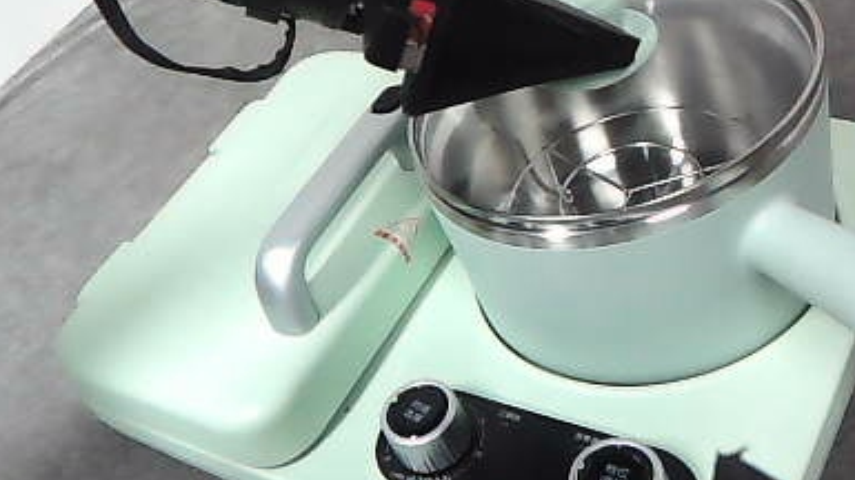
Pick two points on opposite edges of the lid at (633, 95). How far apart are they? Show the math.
Real size ≈ 15.4 cm
Edge pixels: (423, 170), (821, 30)
Size in pixels = √((821 − 423)² + (170 − 30)²) = 422 px
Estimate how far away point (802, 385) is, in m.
0.370
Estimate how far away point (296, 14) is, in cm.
34.8
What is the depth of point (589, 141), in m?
0.425
